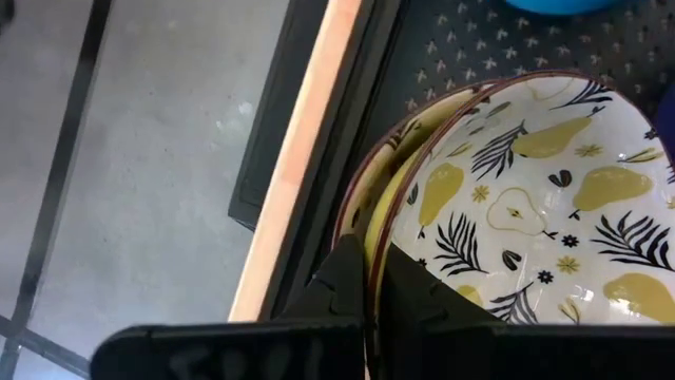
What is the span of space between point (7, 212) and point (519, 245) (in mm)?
1781

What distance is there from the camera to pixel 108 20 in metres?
1.181

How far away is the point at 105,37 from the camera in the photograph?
46.64 inches

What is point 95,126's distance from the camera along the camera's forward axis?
120.6 centimetres

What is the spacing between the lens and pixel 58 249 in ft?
4.133

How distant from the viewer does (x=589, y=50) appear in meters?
0.171

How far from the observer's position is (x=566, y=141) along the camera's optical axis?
129mm

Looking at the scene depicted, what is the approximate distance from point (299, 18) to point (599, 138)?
501mm

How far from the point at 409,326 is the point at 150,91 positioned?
1.331 metres

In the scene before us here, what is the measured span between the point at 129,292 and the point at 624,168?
142.9cm

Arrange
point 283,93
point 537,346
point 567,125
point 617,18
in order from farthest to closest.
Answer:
point 283,93 → point 617,18 → point 567,125 → point 537,346

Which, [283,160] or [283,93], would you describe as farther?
[283,93]

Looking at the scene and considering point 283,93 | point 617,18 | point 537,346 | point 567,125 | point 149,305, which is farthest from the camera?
point 149,305

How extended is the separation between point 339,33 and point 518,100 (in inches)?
4.46

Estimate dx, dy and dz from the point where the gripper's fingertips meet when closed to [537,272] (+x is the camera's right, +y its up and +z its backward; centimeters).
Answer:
(7.3, -1.4, -3.3)

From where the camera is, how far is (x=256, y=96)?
1.079 metres

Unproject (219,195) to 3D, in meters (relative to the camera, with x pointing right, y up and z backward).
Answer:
(-0.396, -0.008, -1.120)

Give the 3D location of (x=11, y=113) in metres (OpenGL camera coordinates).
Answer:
(-1.242, 0.301, -1.274)

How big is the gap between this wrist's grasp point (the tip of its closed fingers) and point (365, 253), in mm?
17

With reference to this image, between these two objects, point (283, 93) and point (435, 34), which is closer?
point (435, 34)

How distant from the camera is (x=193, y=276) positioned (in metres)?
1.152

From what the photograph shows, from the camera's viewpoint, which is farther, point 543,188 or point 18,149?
point 18,149

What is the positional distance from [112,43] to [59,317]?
1026 millimetres

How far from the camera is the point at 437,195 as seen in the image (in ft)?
0.423

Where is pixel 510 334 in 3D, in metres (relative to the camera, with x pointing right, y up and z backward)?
(0.018, -0.015, -0.036)

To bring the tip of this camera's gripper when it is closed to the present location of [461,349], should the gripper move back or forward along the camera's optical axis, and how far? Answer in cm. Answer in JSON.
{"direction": "back", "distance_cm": 6.4}

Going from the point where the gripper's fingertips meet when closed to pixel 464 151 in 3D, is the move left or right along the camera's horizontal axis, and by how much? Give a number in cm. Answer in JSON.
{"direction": "right", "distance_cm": 3.5}
